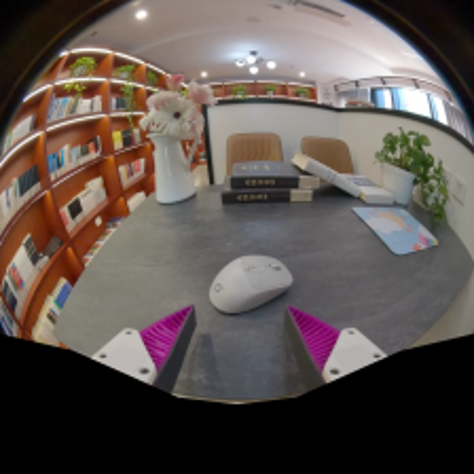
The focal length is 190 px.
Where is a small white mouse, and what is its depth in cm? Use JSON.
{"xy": [248, 282], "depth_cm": 20.3}
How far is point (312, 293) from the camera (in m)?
0.224
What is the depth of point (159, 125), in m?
0.363
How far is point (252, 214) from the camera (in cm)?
41.1
